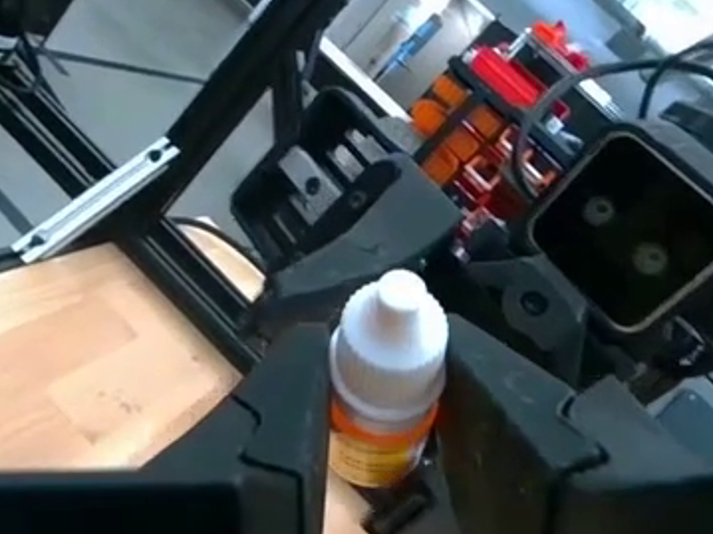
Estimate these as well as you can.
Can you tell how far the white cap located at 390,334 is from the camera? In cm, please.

It's about 8.7 centimetres away.

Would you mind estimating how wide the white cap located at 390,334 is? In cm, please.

About 1.6 centimetres across.

